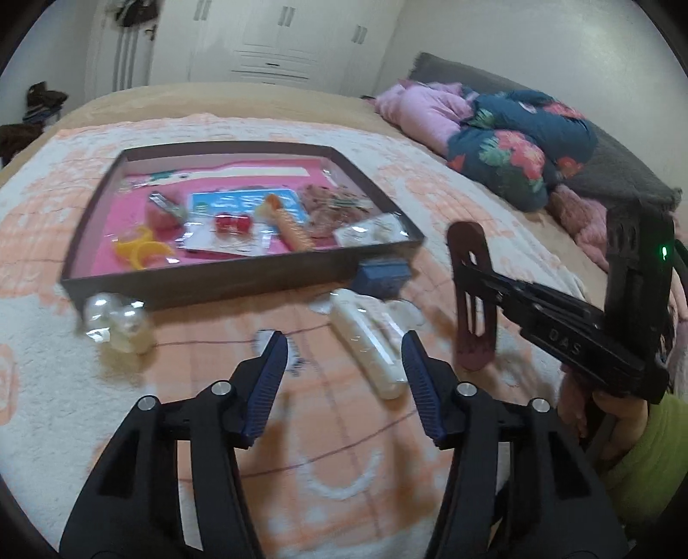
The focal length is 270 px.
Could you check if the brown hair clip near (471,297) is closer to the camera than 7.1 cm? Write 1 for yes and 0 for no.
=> 0
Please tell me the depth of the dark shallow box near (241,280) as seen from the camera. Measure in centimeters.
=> Close to 16.6 cm.
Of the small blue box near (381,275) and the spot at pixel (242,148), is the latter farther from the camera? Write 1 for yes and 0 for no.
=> 1
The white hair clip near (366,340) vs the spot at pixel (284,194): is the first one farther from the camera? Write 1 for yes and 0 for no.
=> 0
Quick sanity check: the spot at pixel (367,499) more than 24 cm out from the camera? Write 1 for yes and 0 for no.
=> 0
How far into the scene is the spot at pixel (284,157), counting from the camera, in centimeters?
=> It's 34.3 cm away.
